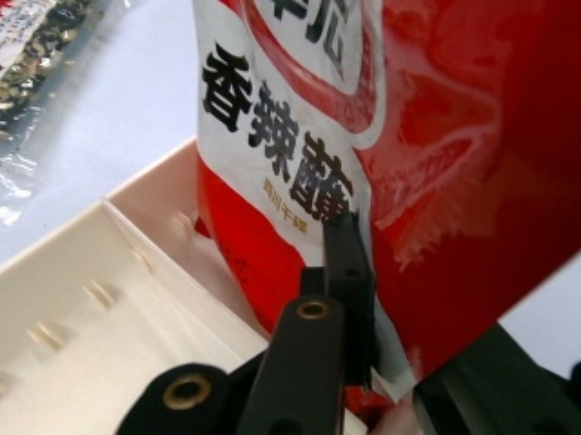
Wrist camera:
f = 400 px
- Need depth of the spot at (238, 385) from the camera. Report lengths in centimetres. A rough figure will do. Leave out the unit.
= 6
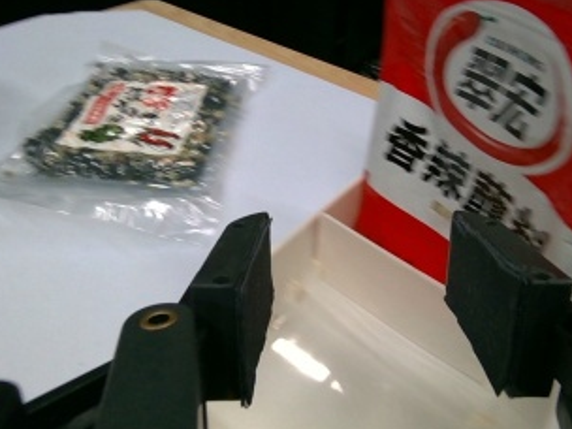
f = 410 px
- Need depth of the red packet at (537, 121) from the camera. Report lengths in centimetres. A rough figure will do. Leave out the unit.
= 15
